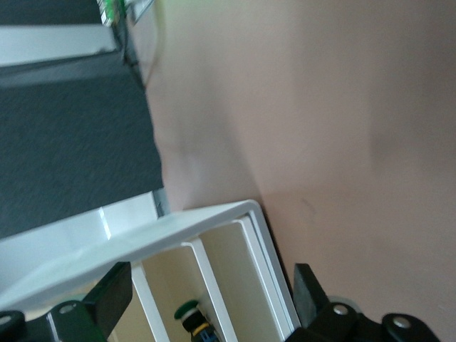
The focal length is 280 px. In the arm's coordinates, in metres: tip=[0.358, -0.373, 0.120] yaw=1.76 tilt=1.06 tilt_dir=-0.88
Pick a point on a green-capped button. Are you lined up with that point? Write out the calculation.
Green-capped button: pixel (184, 310)
Going straight down, the gripper lands at: (348, 206)
Offset right in the image ≈ -0.139 m
Offset up in the image ≈ -0.223 m
Image right, in the arm's axes = (cos(yaw), sin(yaw)) = (cos(1.76), sin(1.76)) = (-0.188, 0.982)
Image up, in the arm's axes = (-sin(yaw), cos(yaw)) = (-0.982, -0.188)
Move = offset right * image right + offset up * image up = -0.139 * (-0.188, 0.982) + (-0.223) * (-0.982, -0.188) = (0.245, -0.095) m
New position = tip + move = (0.358, -0.373) + (0.245, -0.095) = (0.603, -0.468) m
Distance to move = sqrt(0.245^2 + (-0.095)^2) = 0.263 m
Lined up (within 0.02 m)? 0.263 >= 0.02, so no
